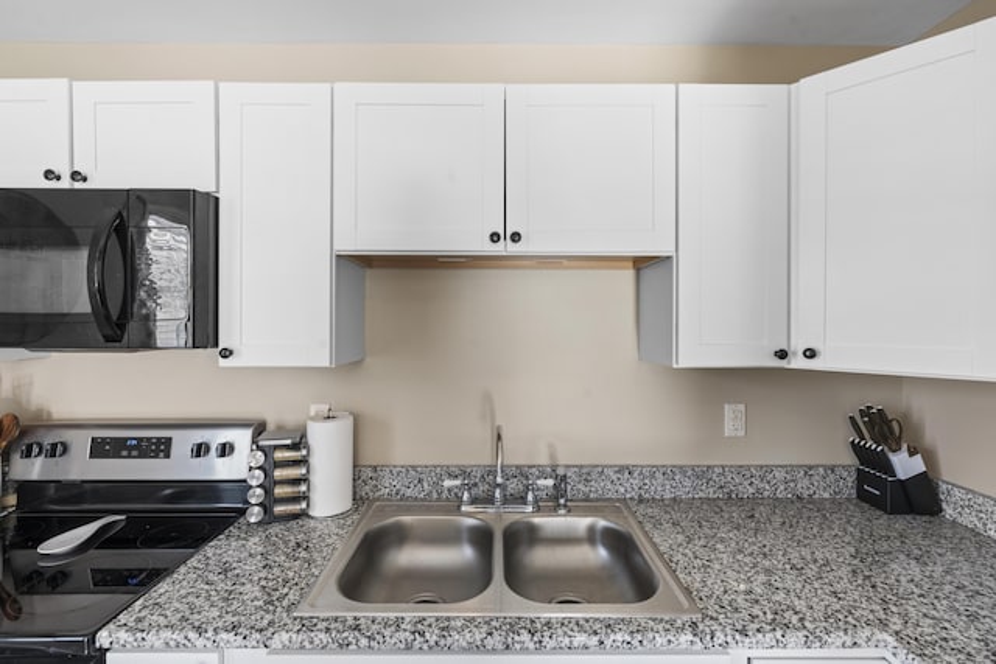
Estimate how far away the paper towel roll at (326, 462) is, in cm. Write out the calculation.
Opposite edges: (330, 410), (330, 517)
Real size ≈ 33.6 cm
Size in pixels = 517 − 410 = 107 px
Focal length ≈ 510 px
Depth = focal length × real size ÷ size in pixels = 510 × 33.6 ÷ 107 = 160.1 cm
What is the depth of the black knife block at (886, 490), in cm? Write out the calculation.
Opposite edges: (855, 482), (909, 502)
Real size ≈ 18.3 cm
Size in pixels = √((909 − 855)² + (502 − 482)²) = 58 px
Depth = focal length × real size ÷ size in pixels = 510 × 18.3 ÷ 58 = 160.9 cm
